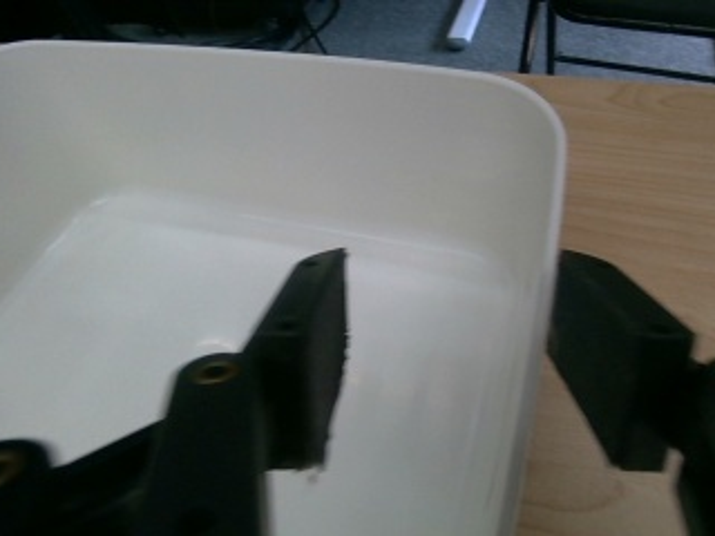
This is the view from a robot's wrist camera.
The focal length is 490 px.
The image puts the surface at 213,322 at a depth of two hundred forty-two millimetres.
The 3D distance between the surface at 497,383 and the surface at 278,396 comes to one hundred forty-four millimetres.
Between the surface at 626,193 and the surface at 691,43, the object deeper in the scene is the surface at 691,43.
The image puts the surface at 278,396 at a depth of seventy-six millimetres.
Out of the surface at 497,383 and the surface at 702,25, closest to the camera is the surface at 497,383.
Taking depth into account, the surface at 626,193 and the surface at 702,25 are five hundred seventy-two millimetres apart.
